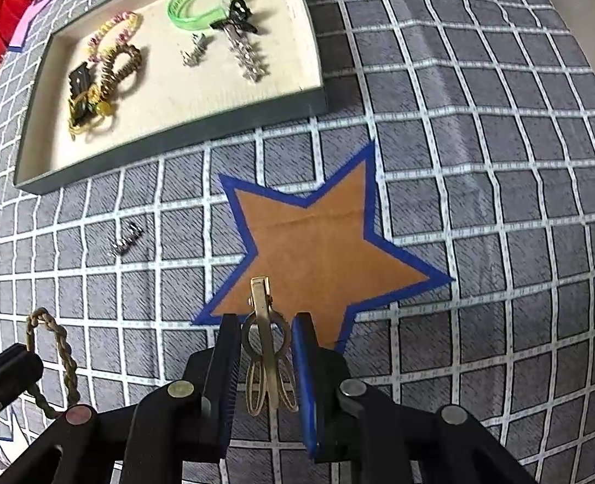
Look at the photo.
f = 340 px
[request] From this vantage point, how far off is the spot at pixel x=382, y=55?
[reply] around 8.8 inches
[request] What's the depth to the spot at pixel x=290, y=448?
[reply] around 7.6 inches
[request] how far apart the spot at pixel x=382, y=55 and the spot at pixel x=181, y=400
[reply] around 10.0 inches
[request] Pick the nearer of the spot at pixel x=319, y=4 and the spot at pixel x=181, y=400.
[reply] the spot at pixel x=181, y=400
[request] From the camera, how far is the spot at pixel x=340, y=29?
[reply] around 9.2 inches
